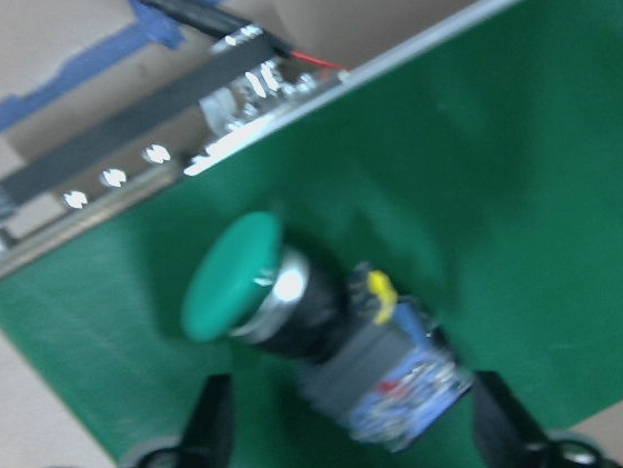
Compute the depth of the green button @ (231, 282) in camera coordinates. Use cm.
14.3
